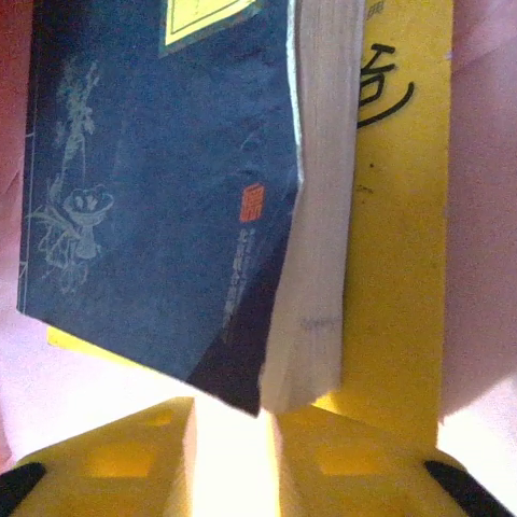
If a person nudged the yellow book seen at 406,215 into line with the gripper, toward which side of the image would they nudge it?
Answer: left
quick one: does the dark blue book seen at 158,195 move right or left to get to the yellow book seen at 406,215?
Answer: right
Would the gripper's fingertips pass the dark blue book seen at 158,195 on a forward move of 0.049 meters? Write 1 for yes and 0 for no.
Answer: 1
